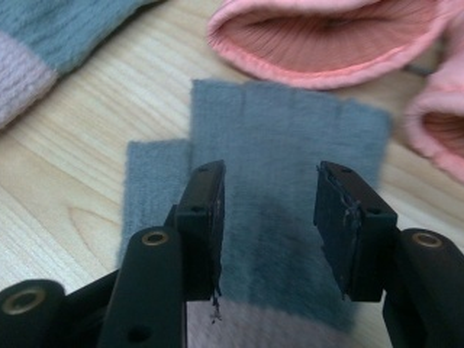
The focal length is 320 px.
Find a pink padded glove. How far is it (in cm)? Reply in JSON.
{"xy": [308, 44], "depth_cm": 13.9}
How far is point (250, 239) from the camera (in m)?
0.124
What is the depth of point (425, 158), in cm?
14.4
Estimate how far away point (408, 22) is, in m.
0.131
